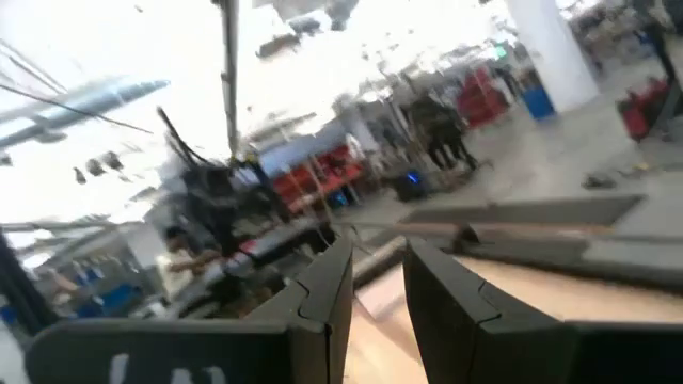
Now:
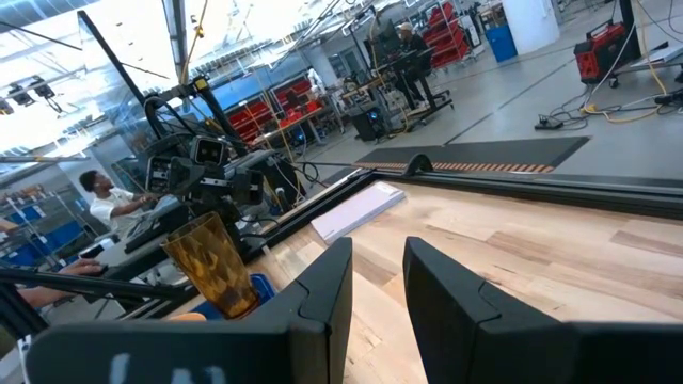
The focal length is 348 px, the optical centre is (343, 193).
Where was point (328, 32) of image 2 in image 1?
[365, 100]
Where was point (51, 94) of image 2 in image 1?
[121, 167]
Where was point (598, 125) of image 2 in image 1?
[654, 182]
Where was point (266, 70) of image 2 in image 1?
[308, 138]
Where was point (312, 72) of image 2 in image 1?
[350, 136]
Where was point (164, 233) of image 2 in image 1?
[213, 299]
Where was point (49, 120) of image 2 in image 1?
[116, 189]
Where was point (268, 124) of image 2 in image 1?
[309, 187]
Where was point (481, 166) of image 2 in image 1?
[528, 227]
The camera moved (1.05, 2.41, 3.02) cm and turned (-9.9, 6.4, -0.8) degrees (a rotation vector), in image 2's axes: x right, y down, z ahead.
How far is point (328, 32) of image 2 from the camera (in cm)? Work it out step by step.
Match in image 1: (365, 100)
Lens distortion: small
Without the rotation = (365, 100) rotated by (9.9, -6.4, 0.8) degrees = (328, 32)
Parallax in x = 328 − 328 = 0 px, too small to triangulate
Depth ≈ 516.0 cm
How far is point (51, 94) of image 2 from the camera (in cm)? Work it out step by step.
Match in image 1: (121, 167)
Lens distortion: small
Without the rotation = (121, 167) rotated by (9.9, -6.4, 0.8) degrees = (54, 96)
Parallax in x = 54 − 51 = 3 px, too small to triangulate
Depth ≈ 411.9 cm
